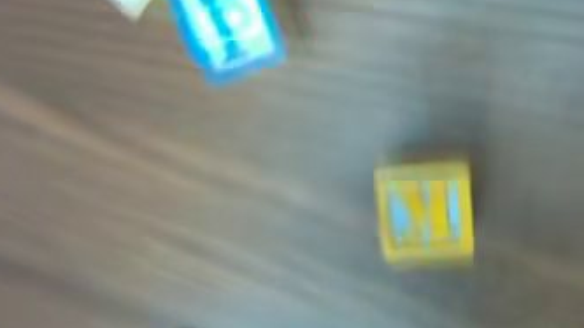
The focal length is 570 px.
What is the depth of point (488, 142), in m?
0.219
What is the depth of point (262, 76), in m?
0.230
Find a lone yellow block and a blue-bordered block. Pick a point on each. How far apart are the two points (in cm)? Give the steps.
Lone yellow block: at (425, 211), depth ≈ 19.2 cm
Blue-bordered block: at (228, 11), depth ≈ 19.7 cm
Difference across the image ≈ 9.6 cm
Depth difference = 19.7 - 19.2 = 0.5 cm
Distance = √(difference across the image² + depth difference²) = √(9.6² + 0.5²) = 9.6 cm
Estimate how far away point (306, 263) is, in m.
0.237
